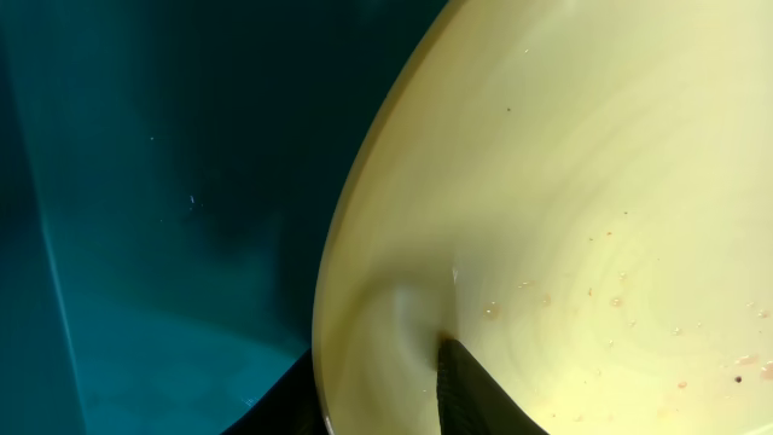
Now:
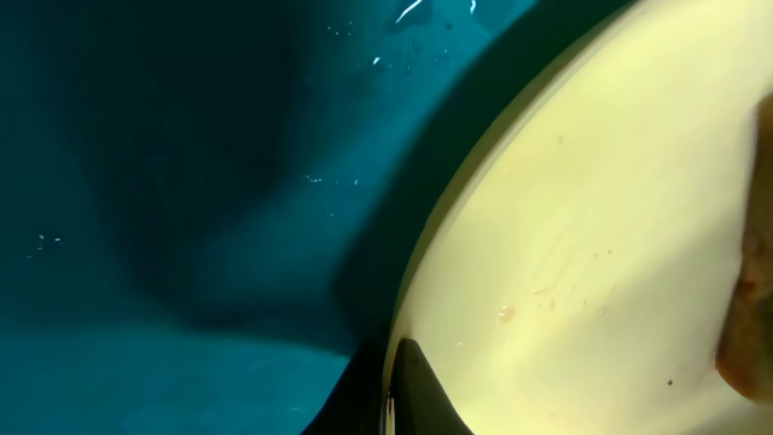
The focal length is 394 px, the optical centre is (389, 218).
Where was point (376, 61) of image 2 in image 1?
moved
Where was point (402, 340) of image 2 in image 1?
on the gripper
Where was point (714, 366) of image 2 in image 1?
out of view
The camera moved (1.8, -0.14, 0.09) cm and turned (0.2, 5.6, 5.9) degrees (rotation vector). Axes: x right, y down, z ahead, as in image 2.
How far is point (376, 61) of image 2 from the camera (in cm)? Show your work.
Same point in image 1: it moved, so can't triangulate
Estimated depth ≈ 7.0 cm
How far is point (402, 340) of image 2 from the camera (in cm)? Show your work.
Same point in image 1: it moves with the camera, so can't triangulate
Estimated depth ≈ 9.0 cm
